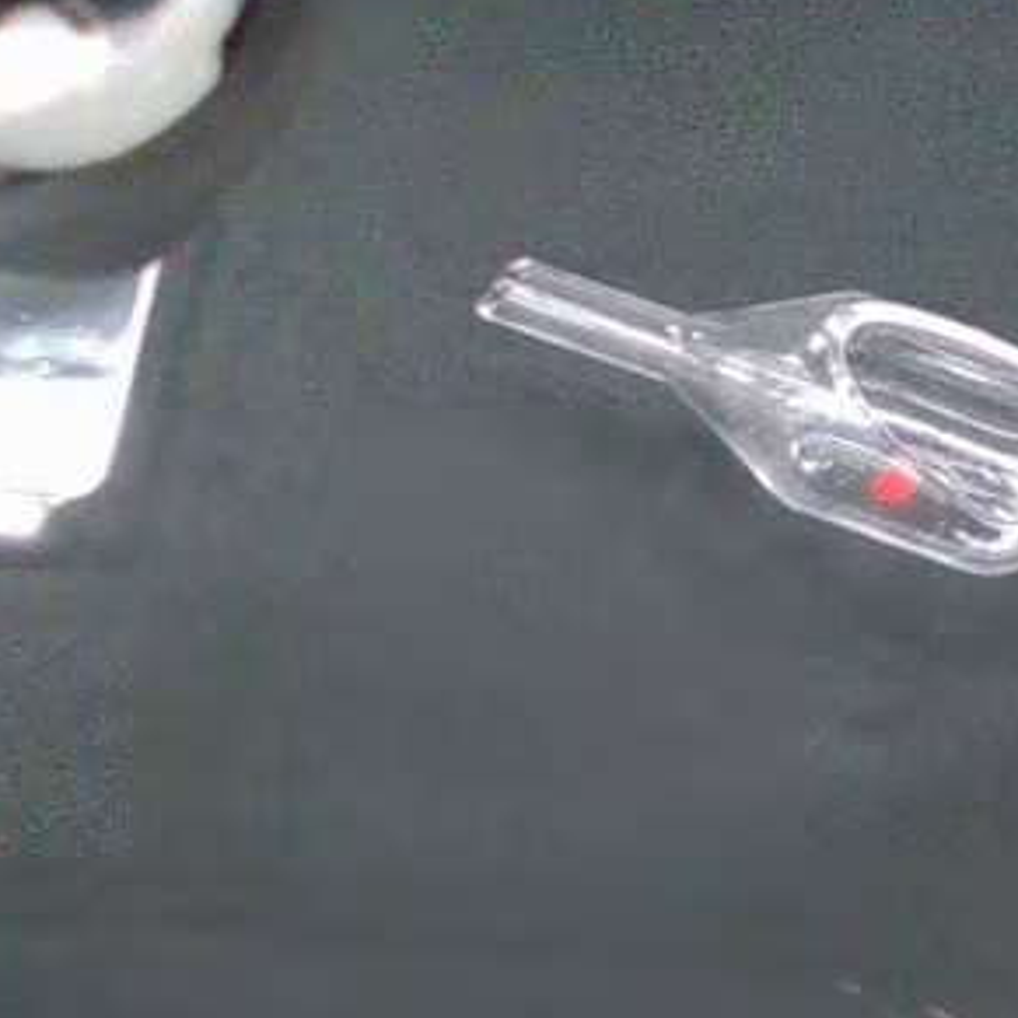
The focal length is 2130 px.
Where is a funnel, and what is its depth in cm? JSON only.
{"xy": [886, 418], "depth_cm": 34.1}
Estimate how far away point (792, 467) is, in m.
0.346
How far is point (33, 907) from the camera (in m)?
0.311
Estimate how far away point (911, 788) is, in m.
0.325
